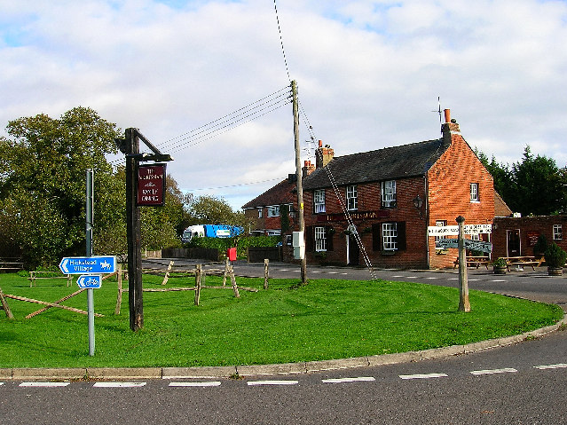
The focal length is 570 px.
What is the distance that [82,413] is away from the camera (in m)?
6.38

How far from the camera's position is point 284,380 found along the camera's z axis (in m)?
7.77

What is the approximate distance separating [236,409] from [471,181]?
3497 centimetres

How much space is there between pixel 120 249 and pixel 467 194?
2246 centimetres

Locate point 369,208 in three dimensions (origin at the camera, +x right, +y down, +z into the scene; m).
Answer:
(5.88, -0.30, 39.06)

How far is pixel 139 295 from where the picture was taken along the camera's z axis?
1186cm

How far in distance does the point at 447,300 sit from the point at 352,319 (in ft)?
15.7

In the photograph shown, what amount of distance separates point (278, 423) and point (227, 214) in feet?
204

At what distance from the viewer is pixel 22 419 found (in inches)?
243

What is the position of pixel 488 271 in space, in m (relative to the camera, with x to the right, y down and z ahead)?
(10.88, 3.11, 30.32)

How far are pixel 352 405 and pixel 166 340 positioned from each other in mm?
5206

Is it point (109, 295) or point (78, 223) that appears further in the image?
point (78, 223)

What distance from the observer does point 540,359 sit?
870 centimetres

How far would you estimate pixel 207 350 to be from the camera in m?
9.55

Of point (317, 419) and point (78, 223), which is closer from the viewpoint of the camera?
point (317, 419)

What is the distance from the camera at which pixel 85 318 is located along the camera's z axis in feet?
44.2

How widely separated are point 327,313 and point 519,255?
27.3 meters

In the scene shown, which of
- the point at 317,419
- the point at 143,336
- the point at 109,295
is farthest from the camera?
the point at 109,295

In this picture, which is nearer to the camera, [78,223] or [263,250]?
[78,223]

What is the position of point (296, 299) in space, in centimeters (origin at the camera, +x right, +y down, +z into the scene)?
(41, 267, 1758)

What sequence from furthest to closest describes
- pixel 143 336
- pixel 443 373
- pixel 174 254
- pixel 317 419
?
pixel 174 254, pixel 143 336, pixel 443 373, pixel 317 419

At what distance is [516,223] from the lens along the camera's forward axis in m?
37.4

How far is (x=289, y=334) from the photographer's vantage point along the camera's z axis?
10805 mm
